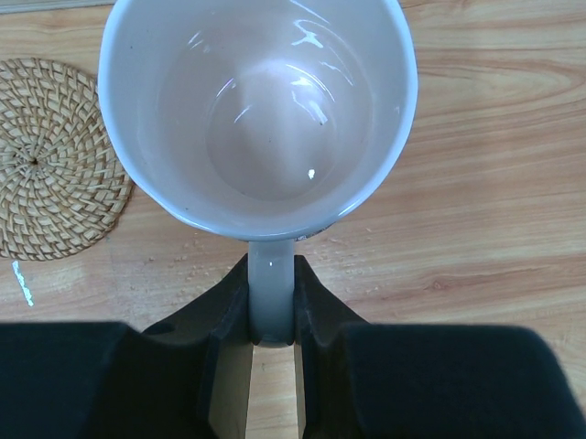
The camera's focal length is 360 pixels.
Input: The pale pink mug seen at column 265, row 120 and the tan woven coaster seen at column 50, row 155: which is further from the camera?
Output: The tan woven coaster
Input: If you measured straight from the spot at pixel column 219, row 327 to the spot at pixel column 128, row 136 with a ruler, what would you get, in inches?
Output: 2.4 inches
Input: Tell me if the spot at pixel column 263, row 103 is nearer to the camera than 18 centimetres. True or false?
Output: True
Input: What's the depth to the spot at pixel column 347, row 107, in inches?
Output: 5.2 inches
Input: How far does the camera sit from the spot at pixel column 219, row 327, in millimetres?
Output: 74 millimetres
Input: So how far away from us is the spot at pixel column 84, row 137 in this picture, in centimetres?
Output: 18.7 centimetres
